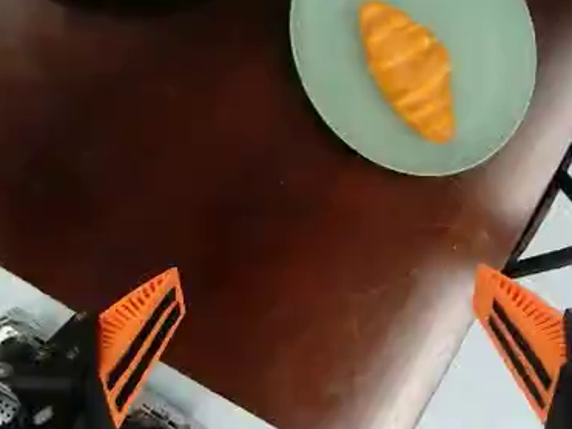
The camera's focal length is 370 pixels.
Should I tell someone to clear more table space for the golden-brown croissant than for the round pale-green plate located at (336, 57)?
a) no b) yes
a) no
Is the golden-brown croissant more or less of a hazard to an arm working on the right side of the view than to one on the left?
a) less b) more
b) more
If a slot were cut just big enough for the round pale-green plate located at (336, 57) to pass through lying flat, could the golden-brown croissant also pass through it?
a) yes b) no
a) yes
